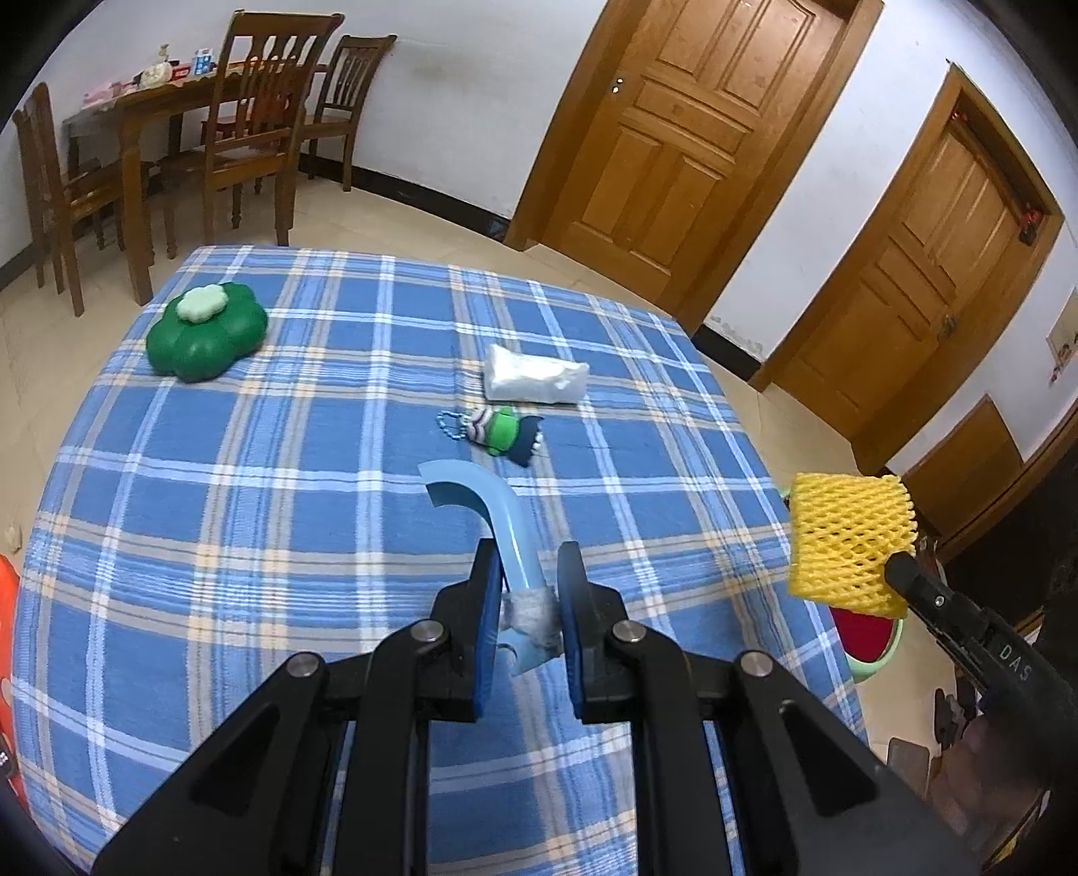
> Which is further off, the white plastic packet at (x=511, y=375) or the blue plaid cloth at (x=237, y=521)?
white plastic packet
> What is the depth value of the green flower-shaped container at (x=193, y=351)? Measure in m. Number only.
0.188
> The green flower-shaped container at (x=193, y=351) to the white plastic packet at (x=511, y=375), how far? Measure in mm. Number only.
213
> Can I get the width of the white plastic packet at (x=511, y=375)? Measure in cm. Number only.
3.1
